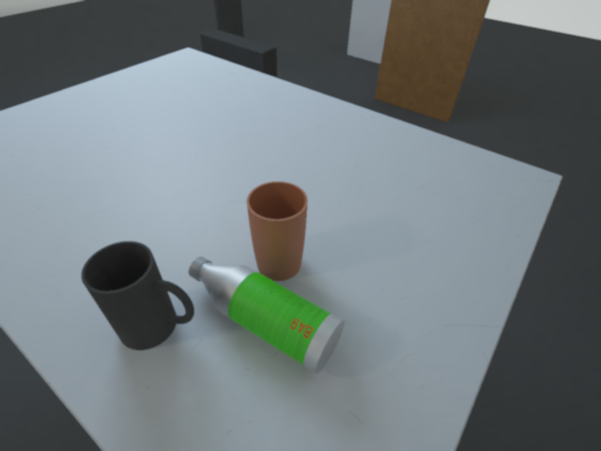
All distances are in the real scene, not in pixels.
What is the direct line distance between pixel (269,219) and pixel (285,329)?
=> 4.8 inches
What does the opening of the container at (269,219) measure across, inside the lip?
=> 2.7 inches
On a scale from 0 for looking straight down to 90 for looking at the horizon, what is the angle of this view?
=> 46 deg
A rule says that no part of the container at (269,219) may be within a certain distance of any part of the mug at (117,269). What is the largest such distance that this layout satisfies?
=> 4.2 inches
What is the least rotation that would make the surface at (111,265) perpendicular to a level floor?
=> 0 deg
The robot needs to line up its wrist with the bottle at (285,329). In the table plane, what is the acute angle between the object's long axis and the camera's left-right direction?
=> 33 deg
